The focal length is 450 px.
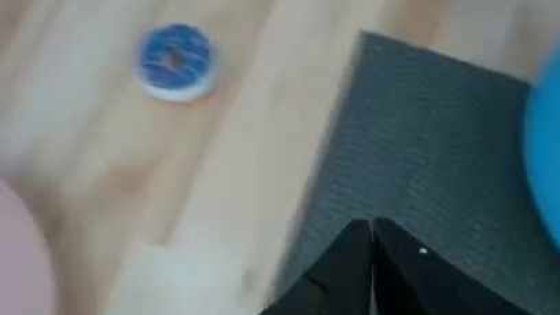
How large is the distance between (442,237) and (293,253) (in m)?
0.09

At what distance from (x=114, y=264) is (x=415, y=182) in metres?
0.18

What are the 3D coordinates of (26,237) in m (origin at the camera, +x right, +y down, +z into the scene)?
(-0.138, 0.044, 0.260)

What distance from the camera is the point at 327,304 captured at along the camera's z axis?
2.51 inches

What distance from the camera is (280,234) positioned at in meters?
0.26

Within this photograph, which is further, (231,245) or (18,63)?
(18,63)

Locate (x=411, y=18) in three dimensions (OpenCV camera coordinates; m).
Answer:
(0.086, -0.090, 0.283)

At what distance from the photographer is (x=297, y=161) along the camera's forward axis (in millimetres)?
269

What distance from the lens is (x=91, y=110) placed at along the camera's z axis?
292 millimetres

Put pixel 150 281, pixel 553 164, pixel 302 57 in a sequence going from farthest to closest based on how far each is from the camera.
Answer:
1. pixel 302 57
2. pixel 150 281
3. pixel 553 164

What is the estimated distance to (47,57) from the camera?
1.001 ft

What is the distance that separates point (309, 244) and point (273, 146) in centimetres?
6.2

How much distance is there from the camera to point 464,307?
0.06 m

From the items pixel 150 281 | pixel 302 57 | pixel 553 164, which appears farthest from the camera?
pixel 302 57

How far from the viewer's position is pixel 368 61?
0.28 metres

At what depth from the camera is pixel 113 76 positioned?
297 mm

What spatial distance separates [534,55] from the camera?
267 mm

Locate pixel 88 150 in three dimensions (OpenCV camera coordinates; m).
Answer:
(-0.115, -0.004, 0.286)

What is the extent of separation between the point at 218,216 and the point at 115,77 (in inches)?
4.44

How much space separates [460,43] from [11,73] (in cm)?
28.8

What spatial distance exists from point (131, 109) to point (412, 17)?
0.19 metres

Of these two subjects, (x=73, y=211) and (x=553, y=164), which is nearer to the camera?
(x=553, y=164)

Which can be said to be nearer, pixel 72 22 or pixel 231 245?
pixel 231 245
